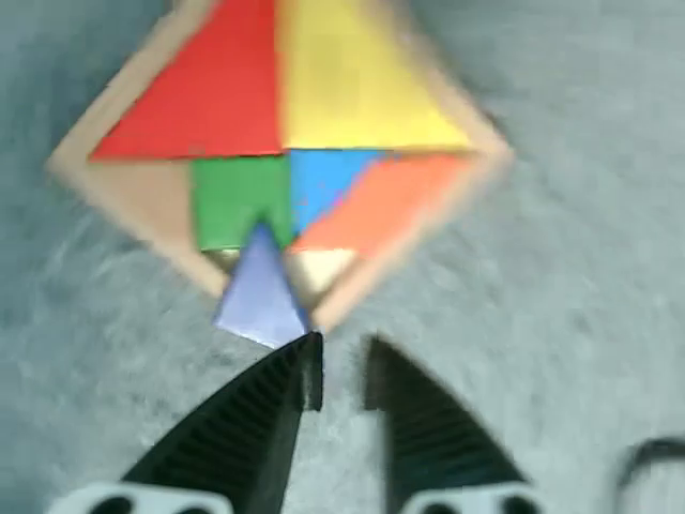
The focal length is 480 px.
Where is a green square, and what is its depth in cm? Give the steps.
Position in the image: (239, 192)
Opposite edges: (194, 205), (289, 200)
Span in the image = √((289 - 194)² + (205 - 200)²) = 95 px
Real span ≈ 3.5 cm
Depth = focal length · real span / span in the image = 480 · 3.5 / 95 = 17.7 cm
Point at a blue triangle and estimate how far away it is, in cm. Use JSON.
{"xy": [260, 310], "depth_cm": 19.1}
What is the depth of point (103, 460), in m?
0.221
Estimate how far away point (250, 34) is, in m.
0.162
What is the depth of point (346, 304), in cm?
20.0
